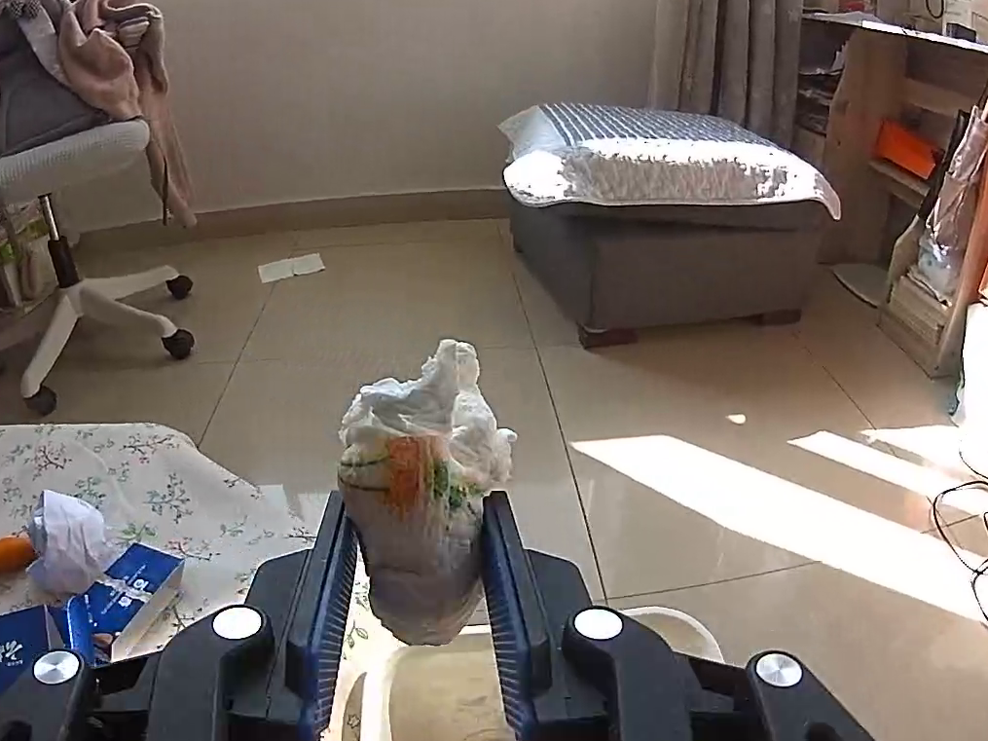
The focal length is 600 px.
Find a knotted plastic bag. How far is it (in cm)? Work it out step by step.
Location: (423, 455)
Edges: (338, 476), (483, 500)
Size in pixels = sqrt((483 - 338)^2 + (500 - 476)^2) = 147 px
True size: about 2.8 cm
Distance from the camera = focal length * true size / size in pixels = 600 * 2.8 / 147 = 11.4 cm
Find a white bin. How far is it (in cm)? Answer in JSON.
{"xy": [429, 705], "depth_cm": 38.9}
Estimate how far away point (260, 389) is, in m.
1.09
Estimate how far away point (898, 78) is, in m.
1.11
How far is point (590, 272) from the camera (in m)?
1.03
